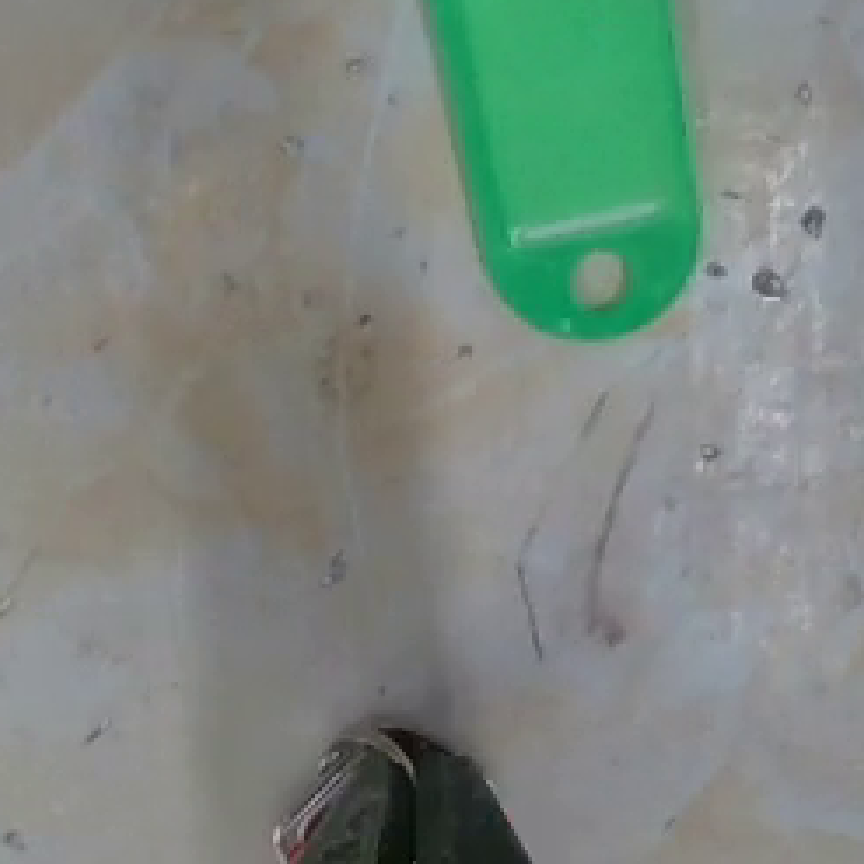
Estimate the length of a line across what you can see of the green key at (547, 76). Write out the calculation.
True size ≈ 2.2 cm
Endpoints: (446, 92), (682, 56)
Size in pixels = √((682 - 446)² + (92 - 56)²) = 239 px
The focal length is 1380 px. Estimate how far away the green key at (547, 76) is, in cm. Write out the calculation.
Distance from the camera = focal length × true size / size in pixels = 1380 × 2.2 / 239 = 12.7 cm
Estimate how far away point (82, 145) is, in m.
0.135
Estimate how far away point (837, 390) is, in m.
0.145
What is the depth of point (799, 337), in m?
0.143
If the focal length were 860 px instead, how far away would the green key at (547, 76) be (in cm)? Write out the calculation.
Distance from the camera = focal length × true size / size in pixels = 860 × 2.2 / 239 = 7.9 cm
